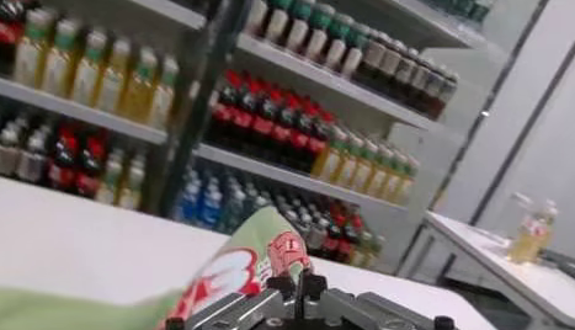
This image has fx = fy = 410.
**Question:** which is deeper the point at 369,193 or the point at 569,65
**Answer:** The point at 569,65.

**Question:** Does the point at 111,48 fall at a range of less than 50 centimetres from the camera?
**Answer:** No.

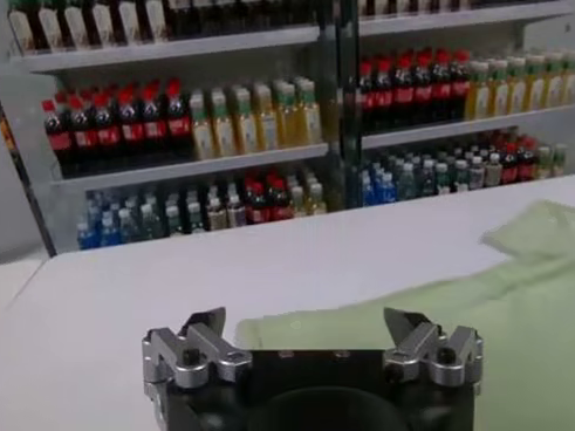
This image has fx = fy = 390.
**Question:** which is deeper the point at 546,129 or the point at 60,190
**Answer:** The point at 546,129.

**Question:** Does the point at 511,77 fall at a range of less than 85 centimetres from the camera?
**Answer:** No.

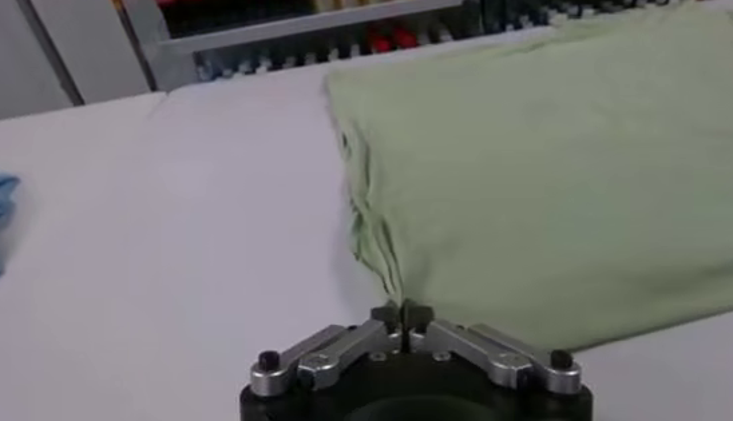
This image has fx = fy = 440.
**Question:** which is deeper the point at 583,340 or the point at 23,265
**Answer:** The point at 23,265.

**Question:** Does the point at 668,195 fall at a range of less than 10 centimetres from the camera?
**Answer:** No.

